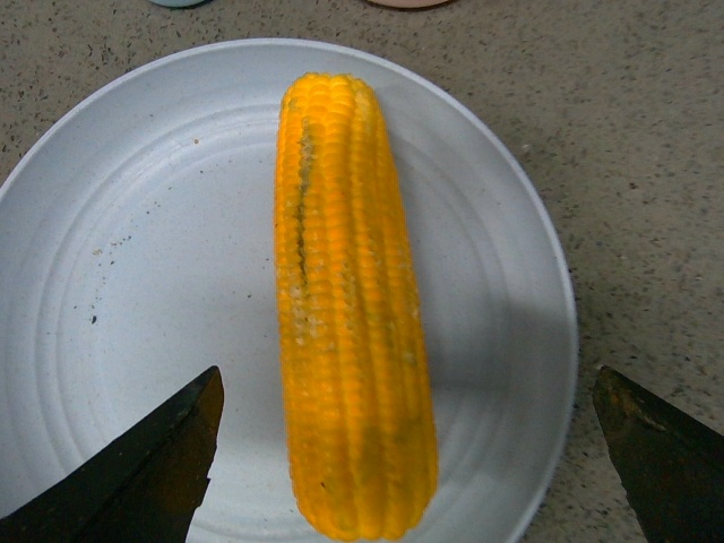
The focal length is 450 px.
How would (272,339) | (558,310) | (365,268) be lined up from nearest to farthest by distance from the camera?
(365,268), (558,310), (272,339)

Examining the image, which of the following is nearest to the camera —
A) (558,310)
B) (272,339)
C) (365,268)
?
(365,268)

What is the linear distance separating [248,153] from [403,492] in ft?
0.471

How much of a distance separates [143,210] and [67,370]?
7.1cm

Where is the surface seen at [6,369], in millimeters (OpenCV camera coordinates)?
(-135, 35, 169)

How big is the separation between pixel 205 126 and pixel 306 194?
7.4 cm

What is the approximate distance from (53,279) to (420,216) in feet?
0.492

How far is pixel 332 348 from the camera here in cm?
13.3

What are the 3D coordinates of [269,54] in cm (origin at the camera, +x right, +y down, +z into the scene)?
(-3.5, -8.5, 17.1)

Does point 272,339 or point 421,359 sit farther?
point 272,339

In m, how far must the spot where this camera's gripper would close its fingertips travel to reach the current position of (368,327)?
0.035

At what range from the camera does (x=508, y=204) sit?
0.548 ft

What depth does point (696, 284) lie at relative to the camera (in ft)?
0.602

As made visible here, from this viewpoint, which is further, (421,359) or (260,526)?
(260,526)

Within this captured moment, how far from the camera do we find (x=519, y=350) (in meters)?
0.167

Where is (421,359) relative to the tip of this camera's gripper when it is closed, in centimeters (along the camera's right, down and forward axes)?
(1.1, 0.4, 4.5)

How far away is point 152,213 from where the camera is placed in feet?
0.620

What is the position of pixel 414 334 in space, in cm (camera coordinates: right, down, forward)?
(1.7, 1.8, 14.4)

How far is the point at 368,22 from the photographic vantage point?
0.677 ft

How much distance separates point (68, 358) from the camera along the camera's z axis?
180 millimetres

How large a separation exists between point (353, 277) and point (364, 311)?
0.43 inches

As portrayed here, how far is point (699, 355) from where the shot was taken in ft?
0.588

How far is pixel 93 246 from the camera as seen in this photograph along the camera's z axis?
0.185 m

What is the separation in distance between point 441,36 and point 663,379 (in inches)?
6.88

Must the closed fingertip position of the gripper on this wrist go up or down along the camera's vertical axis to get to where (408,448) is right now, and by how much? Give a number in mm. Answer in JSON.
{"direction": "down", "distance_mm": 28}

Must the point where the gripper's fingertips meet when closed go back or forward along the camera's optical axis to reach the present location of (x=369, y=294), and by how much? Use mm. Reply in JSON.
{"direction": "forward", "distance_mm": 37}
